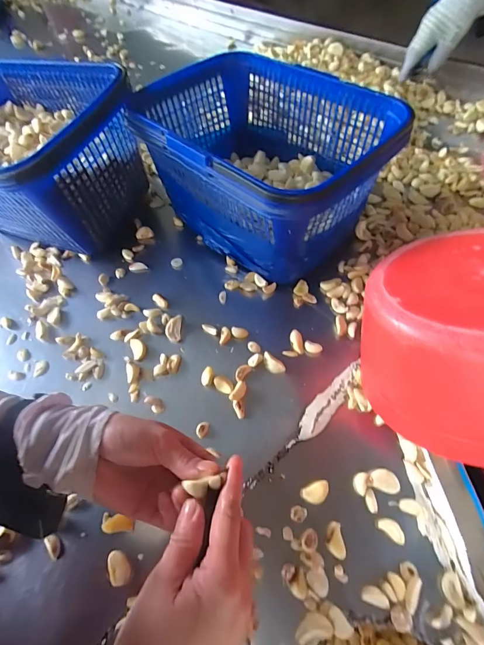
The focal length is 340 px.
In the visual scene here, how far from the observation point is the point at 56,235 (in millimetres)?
493

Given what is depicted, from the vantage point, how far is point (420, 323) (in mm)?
263

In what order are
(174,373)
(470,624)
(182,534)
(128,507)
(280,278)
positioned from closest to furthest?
(182,534)
(128,507)
(470,624)
(174,373)
(280,278)

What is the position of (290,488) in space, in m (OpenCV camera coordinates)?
(0.050, 0.172, 0.355)

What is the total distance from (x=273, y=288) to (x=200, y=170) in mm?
181

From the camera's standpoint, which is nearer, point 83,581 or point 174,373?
point 83,581

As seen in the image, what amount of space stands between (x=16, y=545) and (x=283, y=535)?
0.263 m

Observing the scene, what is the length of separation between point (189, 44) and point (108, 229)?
3.300 feet

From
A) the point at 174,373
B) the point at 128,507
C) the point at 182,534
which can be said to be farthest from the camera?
the point at 174,373

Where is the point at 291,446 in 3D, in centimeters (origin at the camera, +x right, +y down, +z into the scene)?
(5.4, 13.4, 37.1)

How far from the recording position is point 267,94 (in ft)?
1.818

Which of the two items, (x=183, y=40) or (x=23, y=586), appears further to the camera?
(x=183, y=40)

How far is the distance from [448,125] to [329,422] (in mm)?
644

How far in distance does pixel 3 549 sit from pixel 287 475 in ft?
0.946

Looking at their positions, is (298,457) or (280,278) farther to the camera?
(280,278)

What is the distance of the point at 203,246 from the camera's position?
21.64 inches

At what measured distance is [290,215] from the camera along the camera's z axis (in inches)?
13.46

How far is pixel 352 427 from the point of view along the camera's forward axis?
0.381 metres

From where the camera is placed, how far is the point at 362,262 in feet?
1.581

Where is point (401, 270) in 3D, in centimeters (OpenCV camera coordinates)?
(15.0, -4.9, 32.3)

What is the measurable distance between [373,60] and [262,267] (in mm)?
571

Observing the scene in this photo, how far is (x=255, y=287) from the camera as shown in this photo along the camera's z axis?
0.487 metres

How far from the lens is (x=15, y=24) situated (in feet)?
3.997
